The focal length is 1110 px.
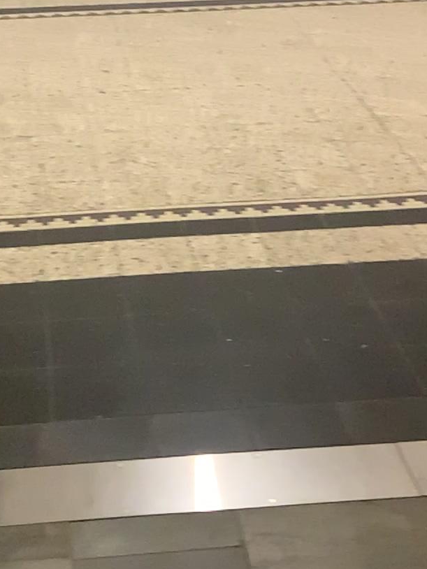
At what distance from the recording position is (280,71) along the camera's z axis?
14.2ft

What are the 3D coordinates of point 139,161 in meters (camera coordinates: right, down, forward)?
(-0.24, -0.39, 3.53)

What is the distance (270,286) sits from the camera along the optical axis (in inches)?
113

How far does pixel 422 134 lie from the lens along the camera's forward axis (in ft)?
12.4

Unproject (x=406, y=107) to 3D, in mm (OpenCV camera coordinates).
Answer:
(688, -629, 3981)

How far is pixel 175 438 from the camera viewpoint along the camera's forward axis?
90.6 inches

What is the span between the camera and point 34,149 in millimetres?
3569

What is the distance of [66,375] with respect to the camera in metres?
2.48

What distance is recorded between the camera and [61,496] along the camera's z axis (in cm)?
213

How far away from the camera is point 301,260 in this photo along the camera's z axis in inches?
118

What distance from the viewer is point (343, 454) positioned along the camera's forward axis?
89.5 inches
